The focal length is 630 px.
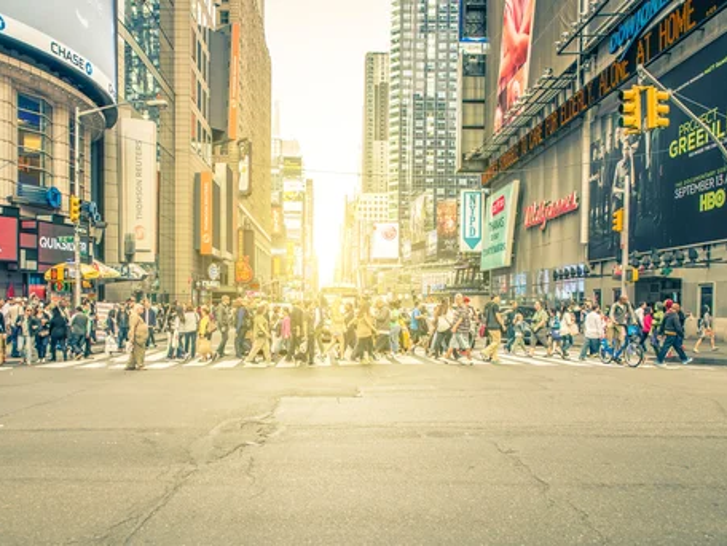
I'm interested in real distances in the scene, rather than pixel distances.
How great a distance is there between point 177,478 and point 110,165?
41.1 metres

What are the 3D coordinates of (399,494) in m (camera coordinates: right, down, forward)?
(0.32, 2.02, 5.77)

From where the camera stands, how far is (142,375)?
15226 millimetres

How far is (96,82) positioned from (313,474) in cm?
3400

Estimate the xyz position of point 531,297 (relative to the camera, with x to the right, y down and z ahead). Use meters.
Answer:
(14.09, 2.08, 53.85)

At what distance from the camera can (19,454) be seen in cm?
716

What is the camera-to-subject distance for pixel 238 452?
286 inches

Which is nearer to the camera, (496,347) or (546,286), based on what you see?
(496,347)

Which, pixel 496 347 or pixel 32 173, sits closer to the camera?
pixel 496 347

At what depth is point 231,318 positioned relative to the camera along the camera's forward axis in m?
42.0

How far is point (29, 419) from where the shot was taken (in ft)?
30.6

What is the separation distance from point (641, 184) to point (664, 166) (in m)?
2.83

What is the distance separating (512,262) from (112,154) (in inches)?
1473

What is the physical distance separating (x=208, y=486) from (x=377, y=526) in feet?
6.15

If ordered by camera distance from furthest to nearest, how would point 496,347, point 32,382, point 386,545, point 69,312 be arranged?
point 69,312
point 496,347
point 32,382
point 386,545

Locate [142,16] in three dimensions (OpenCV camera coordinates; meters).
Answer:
(-16.65, -19.29, 46.61)

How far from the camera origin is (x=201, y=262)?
2479 inches

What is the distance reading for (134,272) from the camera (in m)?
38.2

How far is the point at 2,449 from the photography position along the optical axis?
24.2 ft

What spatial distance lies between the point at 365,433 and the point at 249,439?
1.53 m

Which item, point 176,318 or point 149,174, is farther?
point 149,174

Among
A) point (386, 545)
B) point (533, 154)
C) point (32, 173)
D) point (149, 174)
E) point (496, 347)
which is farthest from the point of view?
point (533, 154)

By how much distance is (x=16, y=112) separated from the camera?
31513 mm
